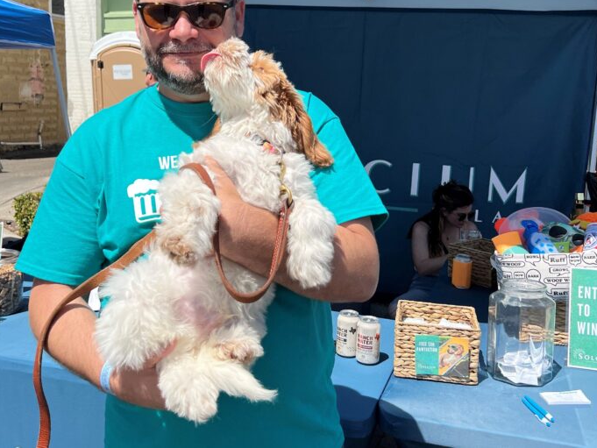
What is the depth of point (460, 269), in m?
3.625
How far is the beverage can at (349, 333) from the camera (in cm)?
249.8
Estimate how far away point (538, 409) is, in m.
2.036
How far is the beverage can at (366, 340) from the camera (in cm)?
242.0
